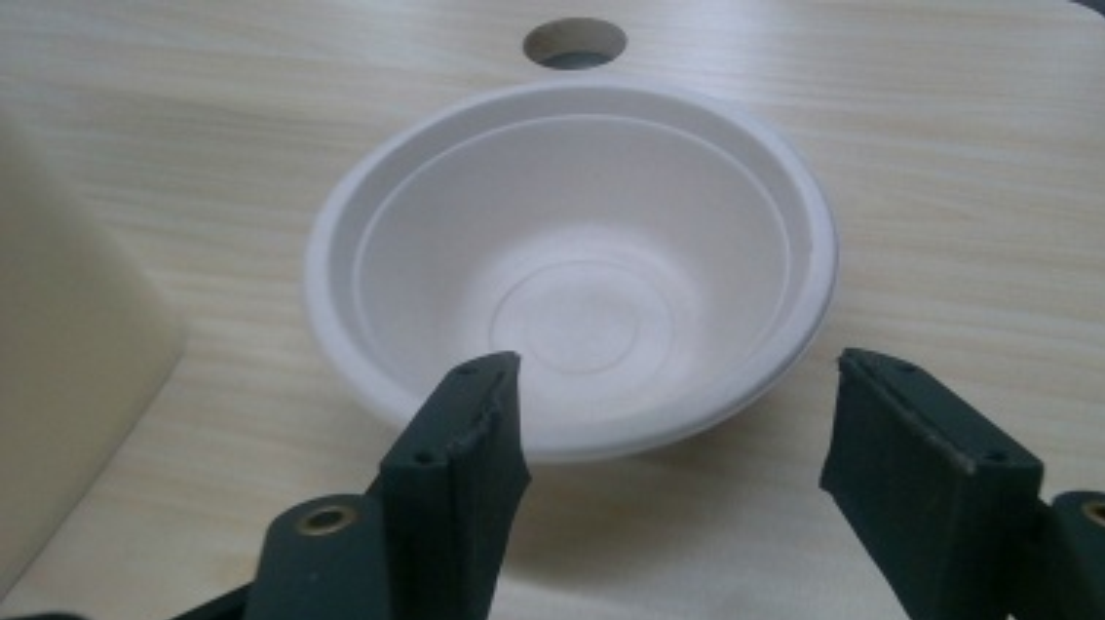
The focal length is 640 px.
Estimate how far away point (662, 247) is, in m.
0.216
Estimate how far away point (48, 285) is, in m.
0.150
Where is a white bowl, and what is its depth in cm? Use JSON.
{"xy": [577, 264], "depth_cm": 21.6}
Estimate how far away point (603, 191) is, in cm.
21.8
